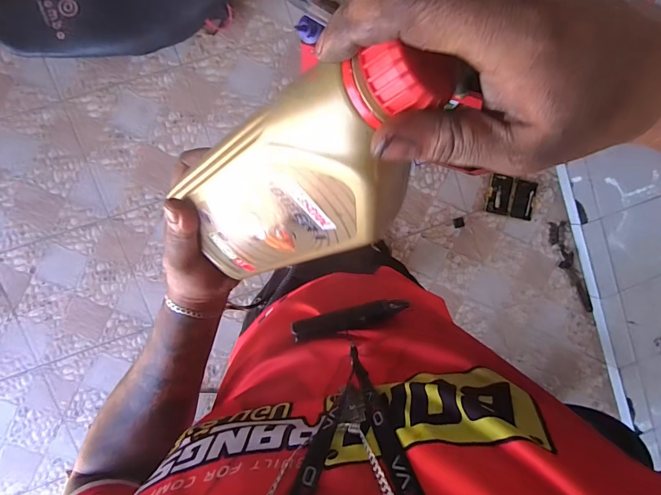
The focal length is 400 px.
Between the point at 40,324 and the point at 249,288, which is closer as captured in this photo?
the point at 249,288

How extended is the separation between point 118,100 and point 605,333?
78.96 inches

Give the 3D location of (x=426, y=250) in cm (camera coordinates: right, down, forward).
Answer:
(37.0, 1.2, 148.8)

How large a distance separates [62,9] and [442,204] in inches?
52.19

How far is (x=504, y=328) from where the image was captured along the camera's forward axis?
60.51 inches

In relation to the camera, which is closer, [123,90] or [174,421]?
[174,421]

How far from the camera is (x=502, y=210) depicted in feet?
4.900

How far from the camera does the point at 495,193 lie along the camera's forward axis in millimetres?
1468

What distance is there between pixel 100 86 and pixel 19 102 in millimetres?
243

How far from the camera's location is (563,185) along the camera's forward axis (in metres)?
1.487

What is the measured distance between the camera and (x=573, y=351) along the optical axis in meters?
1.578

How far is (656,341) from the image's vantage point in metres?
1.539

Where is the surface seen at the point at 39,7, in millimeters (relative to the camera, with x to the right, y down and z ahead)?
(-800, -663, 1148)

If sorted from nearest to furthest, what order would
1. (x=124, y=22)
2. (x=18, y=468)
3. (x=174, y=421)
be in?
1. (x=174, y=421)
2. (x=124, y=22)
3. (x=18, y=468)

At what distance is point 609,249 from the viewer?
1.484 m

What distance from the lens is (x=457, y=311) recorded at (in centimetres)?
150.8

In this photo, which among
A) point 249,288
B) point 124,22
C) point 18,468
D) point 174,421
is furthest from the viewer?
point 18,468

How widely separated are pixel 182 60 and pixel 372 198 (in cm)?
140.4

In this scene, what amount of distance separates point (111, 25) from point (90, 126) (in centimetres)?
31.9

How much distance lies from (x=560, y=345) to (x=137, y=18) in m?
1.924

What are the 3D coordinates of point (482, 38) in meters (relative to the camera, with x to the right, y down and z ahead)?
(0.053, -0.072, 0.134)

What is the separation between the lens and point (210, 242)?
0.309m

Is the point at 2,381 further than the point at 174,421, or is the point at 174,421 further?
the point at 2,381
